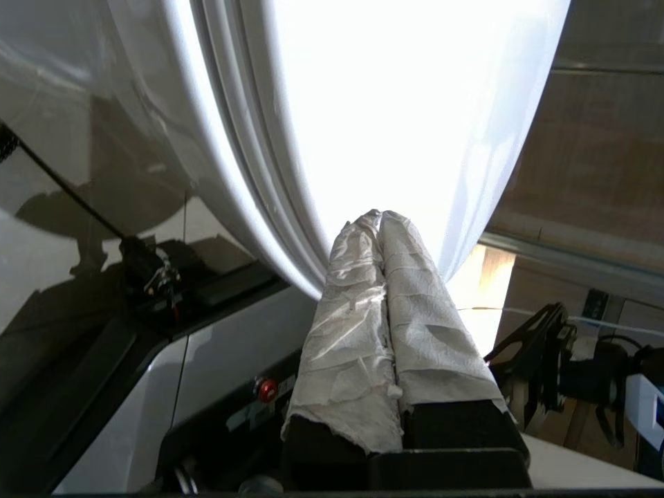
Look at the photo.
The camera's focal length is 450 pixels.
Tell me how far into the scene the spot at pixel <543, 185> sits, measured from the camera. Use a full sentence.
The z-distance from the camera to the spot at pixel <543, 185> is 158.3 centimetres.
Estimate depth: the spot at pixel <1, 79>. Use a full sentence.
Seen from the camera, the spot at pixel <1, 79> lies at a depth of 45.2 centimetres.
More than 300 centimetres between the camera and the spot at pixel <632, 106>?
No.
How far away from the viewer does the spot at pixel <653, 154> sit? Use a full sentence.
The estimated depth of the spot at pixel <653, 154> from the camera is 135.8 centimetres.
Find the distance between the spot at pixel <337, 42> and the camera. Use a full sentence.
From where the picture was taken, the spot at pixel <337, 42> is about 18.2 centimetres away.
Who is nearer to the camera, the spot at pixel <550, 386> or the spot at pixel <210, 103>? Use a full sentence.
Out of the spot at pixel <550, 386> and the spot at pixel <210, 103>, closest to the camera is the spot at pixel <210, 103>.
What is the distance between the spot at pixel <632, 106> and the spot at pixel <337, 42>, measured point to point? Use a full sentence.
From the spot at pixel <632, 106> to the spot at pixel <337, 42> it is 156.0 centimetres.
